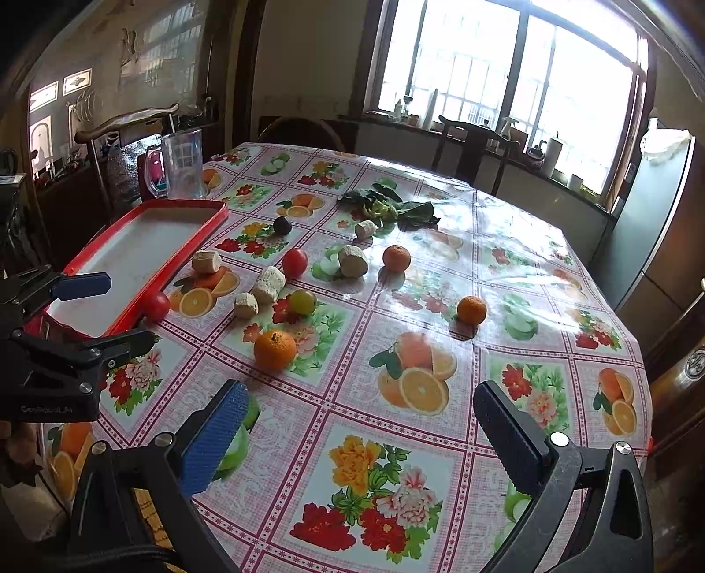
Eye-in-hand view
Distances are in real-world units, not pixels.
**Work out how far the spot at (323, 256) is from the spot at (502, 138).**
1.414 metres

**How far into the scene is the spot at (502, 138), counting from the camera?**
1.131 metres

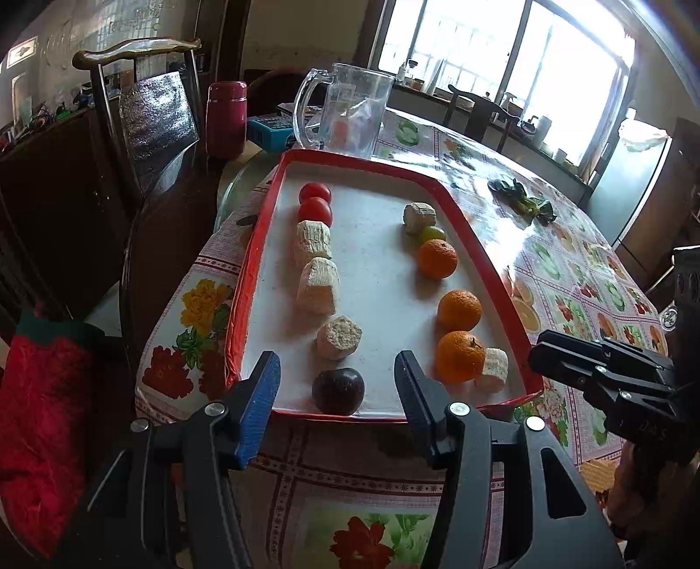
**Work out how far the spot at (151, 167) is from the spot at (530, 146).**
1.945 metres

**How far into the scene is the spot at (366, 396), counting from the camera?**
0.151 metres

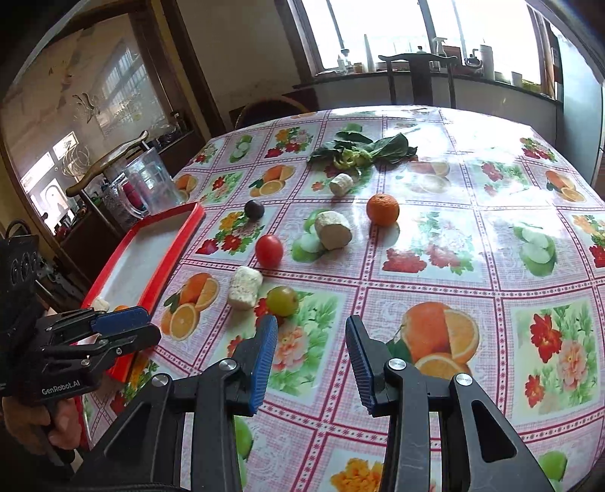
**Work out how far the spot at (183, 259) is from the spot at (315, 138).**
0.325 metres

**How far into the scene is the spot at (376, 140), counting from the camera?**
0.343 metres

